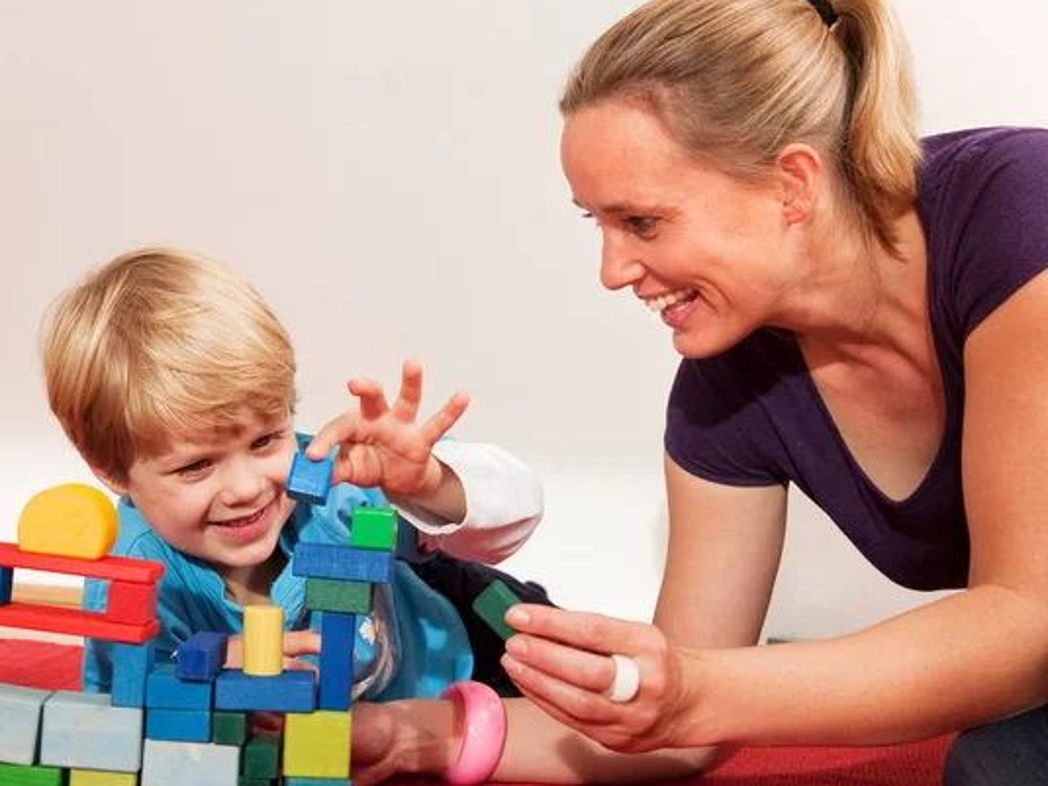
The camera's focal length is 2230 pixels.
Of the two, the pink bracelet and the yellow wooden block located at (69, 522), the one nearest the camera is the yellow wooden block.
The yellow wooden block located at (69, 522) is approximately 0.06 metres in width.
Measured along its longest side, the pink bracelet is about 0.07 metres.
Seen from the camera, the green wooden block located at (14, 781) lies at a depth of 1.31 metres.
